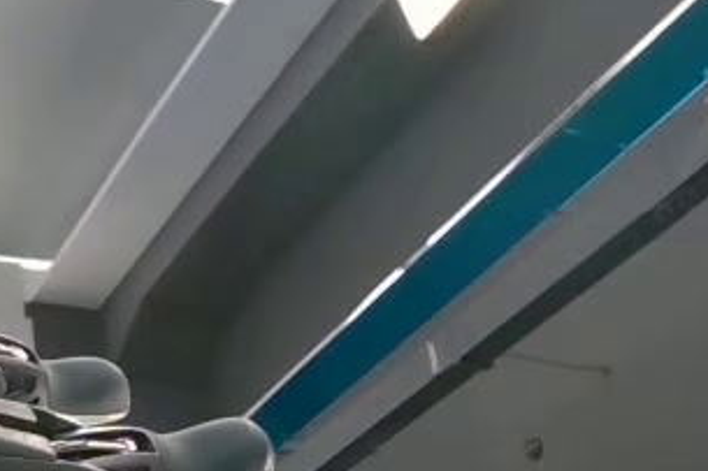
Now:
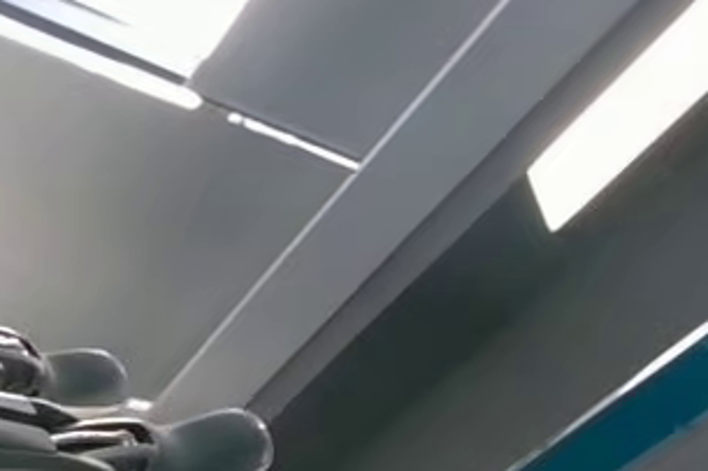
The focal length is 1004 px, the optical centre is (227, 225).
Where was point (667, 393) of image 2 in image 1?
[534, 182]
